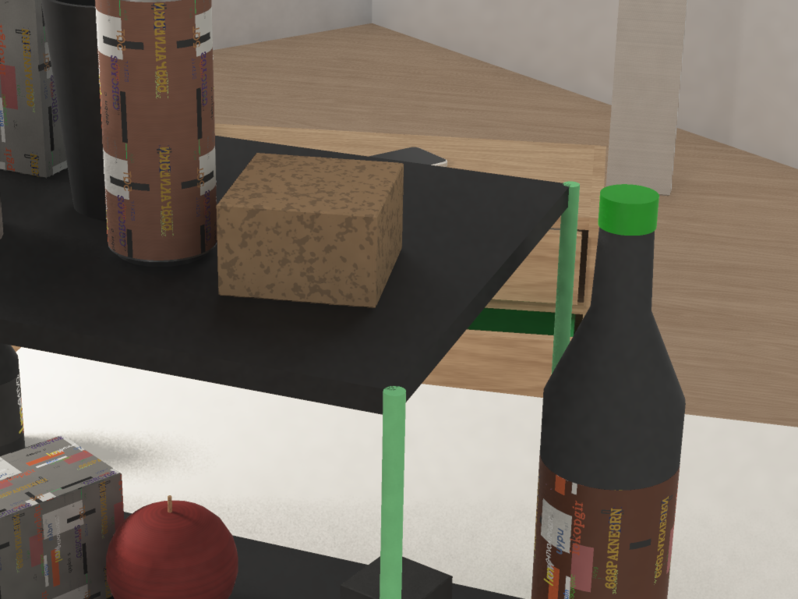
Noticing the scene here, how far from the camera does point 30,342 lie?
75.6cm

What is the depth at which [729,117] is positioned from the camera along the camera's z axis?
3.887m

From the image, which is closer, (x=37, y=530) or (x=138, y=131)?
(x=138, y=131)

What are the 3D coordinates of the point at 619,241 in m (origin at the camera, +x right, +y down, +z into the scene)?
(0.112, -0.029, 0.866)

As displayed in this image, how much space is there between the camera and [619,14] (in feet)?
11.331

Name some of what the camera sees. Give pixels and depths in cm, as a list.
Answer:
- box (310, 230): 76.5 cm

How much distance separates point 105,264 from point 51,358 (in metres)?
0.582

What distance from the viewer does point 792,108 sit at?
3.734 m

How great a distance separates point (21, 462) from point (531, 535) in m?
0.341

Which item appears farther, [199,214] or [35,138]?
[35,138]

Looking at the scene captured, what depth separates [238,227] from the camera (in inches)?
30.31

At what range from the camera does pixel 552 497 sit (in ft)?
3.007

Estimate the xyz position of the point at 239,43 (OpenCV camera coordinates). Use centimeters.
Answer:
(-43.3, -69.5, 463.2)

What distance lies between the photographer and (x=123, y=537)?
98.9cm

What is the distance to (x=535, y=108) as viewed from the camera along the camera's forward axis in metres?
4.150

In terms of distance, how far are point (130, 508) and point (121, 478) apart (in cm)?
15.0

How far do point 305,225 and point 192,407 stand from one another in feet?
1.848
